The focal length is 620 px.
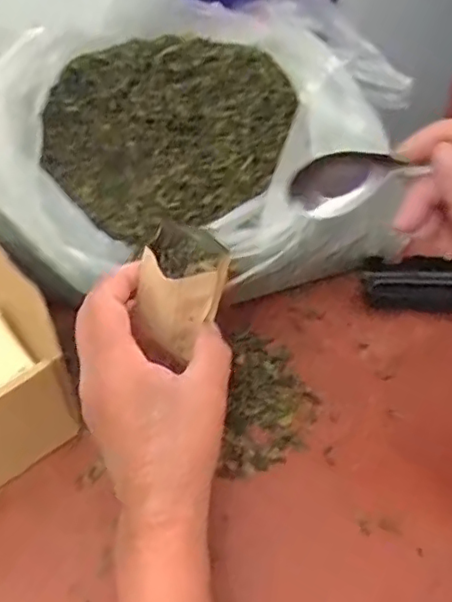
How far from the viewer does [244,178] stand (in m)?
0.55

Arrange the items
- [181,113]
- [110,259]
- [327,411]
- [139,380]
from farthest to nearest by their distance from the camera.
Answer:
[181,113] > [327,411] > [110,259] > [139,380]

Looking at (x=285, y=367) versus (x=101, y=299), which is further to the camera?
(x=285, y=367)

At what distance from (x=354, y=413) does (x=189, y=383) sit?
180 mm

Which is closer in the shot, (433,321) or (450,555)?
(450,555)

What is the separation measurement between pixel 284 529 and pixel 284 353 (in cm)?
14.0

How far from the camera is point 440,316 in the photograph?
0.52 metres

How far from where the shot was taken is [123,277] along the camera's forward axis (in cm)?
34.2

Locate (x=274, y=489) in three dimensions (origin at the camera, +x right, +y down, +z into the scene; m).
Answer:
(0.032, 0.126, 0.412)

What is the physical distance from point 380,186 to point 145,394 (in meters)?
0.18

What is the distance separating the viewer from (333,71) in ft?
1.63

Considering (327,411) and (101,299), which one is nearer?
(101,299)

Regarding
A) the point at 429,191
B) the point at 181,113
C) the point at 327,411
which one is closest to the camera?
the point at 429,191

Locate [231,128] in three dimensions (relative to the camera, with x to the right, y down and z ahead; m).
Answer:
(0.005, -0.162, 0.582)

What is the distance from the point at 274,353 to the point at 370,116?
0.658 feet

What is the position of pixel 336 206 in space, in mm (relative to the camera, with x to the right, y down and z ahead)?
(69, -59, 387)

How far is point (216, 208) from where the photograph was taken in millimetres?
539

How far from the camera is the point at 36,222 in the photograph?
1.411 ft

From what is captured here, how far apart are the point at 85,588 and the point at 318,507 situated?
0.507 feet

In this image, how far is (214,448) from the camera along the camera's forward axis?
1.050 feet

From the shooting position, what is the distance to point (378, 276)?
1.761ft

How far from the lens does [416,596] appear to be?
0.37 meters

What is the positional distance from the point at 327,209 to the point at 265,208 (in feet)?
0.40
